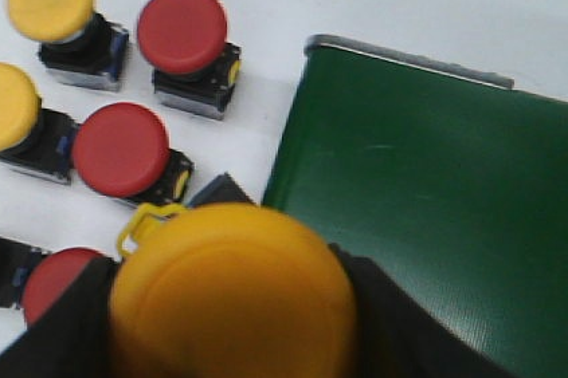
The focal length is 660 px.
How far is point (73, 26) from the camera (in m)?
0.274
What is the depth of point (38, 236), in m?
0.328
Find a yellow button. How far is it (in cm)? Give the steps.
Position in the image: (231, 333)
Edges: (110, 336), (356, 336)
Size in pixels = 356 - 110 = 246 px
Physical size ≈ 3.8 cm
Depth = focal length * physical size / size in pixels = 660 * 3.8 / 246 = 10.2 cm
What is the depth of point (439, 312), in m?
0.237
